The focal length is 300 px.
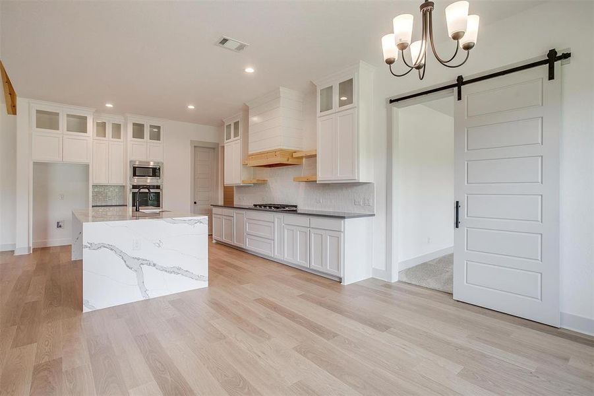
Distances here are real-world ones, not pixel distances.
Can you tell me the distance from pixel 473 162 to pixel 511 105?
1.98 feet

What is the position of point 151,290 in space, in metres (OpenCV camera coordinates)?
(-1.57, 1.00, 3.24)

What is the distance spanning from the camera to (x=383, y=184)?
3.93m

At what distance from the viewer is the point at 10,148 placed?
5.58 m

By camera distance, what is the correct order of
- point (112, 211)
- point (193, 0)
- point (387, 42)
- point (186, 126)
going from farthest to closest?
point (186, 126) → point (112, 211) → point (193, 0) → point (387, 42)

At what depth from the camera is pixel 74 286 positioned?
3615mm

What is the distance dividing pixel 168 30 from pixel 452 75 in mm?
3024

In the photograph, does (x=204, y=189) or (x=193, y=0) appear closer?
(x=193, y=0)

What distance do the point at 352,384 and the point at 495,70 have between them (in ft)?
9.98

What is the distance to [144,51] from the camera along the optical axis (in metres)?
3.52

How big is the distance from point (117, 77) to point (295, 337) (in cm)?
429

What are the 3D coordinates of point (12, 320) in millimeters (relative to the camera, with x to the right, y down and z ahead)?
(-2517, 1083, 2645)

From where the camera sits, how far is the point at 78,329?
8.21 feet

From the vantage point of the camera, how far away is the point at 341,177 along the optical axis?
4082 millimetres

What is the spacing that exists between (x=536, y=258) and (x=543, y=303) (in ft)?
1.29

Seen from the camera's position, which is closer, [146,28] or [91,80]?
[146,28]

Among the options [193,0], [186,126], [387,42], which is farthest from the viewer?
[186,126]

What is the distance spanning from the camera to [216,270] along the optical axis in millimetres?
4340

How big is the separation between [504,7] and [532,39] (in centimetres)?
38

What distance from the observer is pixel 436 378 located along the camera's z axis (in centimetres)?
185

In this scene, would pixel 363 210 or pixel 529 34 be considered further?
pixel 363 210

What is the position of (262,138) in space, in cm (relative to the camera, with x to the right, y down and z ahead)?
(-62, -106, 531)

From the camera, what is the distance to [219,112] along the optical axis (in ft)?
20.4
